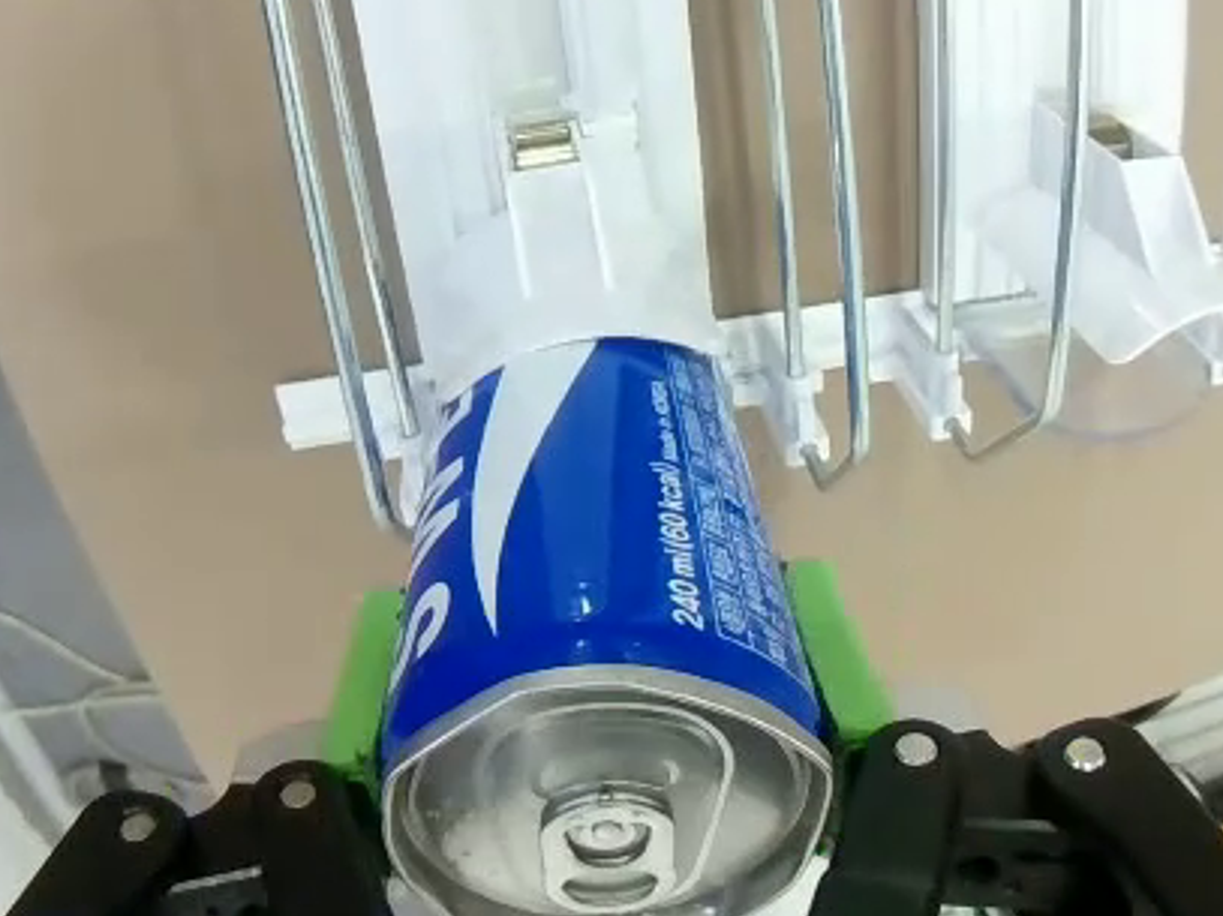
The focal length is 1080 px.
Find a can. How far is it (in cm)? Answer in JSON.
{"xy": [605, 758], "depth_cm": 11.0}
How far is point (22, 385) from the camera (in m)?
0.238
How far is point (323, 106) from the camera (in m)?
0.215
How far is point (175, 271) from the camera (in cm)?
22.9
